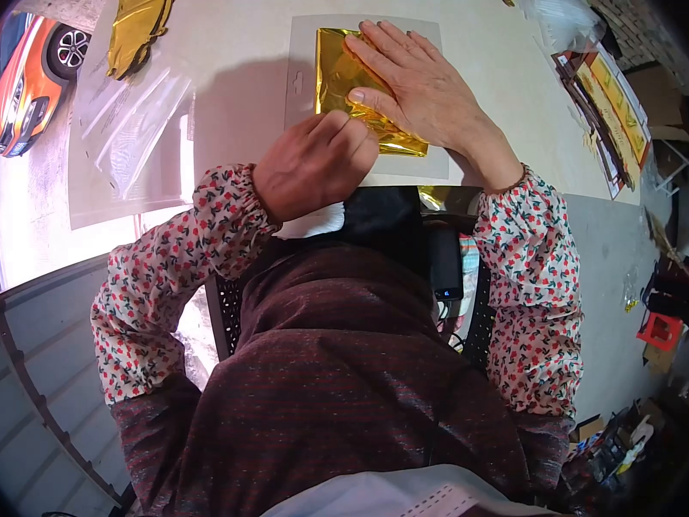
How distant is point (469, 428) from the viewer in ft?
0.565

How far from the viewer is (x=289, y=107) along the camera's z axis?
0.230 meters

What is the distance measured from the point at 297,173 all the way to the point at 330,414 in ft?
0.655

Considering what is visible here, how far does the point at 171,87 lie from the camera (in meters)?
0.218

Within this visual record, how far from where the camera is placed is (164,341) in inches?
8.61

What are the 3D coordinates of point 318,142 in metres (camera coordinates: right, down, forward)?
(-0.018, -0.083, 0.176)

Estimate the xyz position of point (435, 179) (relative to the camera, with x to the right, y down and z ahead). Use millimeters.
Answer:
(91, -78, 243)

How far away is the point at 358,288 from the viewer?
0.328m

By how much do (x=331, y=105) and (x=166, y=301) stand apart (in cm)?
24.8

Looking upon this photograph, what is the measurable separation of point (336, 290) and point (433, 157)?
0.192m

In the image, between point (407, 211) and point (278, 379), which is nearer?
point (278, 379)

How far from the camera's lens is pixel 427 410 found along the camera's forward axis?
0.650 ft

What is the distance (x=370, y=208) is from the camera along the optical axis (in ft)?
1.415

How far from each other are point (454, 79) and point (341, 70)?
0.111 meters

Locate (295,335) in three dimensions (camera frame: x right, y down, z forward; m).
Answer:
(-0.051, 0.081, 0.267)

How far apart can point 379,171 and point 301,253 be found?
222 mm

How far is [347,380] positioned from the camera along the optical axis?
0.216 metres

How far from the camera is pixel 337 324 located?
0.998ft

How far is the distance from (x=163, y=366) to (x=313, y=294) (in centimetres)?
19.8
